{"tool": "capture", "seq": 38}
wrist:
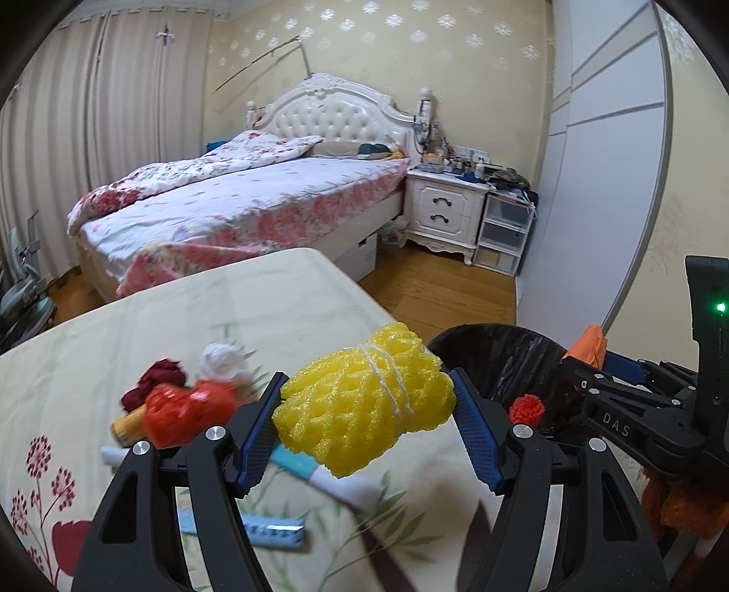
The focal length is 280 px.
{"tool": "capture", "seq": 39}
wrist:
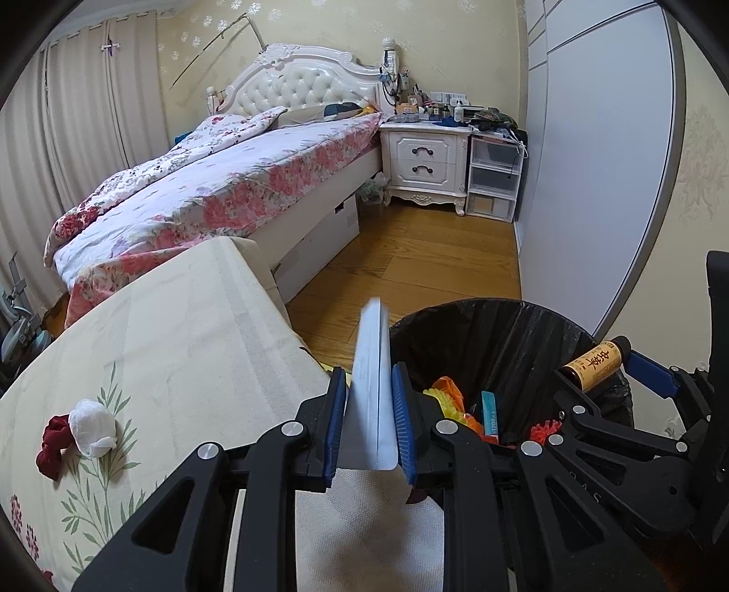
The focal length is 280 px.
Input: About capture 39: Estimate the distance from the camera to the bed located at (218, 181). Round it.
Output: About 25 inches
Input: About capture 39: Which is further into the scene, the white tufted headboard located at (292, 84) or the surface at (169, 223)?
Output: The white tufted headboard located at (292, 84)
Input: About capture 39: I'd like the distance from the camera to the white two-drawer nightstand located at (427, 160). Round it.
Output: About 57 inches
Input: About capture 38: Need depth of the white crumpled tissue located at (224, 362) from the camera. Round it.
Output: About 7 inches
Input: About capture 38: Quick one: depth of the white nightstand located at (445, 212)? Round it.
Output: About 66 inches
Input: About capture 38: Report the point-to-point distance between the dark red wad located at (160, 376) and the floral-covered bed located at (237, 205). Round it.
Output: About 26 inches
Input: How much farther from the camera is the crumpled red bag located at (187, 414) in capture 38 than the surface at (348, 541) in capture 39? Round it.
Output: 2 inches
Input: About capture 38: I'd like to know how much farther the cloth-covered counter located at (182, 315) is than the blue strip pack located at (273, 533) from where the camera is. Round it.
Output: About 7 inches
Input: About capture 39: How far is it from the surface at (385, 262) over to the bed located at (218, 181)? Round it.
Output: About 33 inches
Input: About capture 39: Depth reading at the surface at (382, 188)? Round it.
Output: About 62 inches
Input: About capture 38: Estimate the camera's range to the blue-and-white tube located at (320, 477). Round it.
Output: About 6 inches
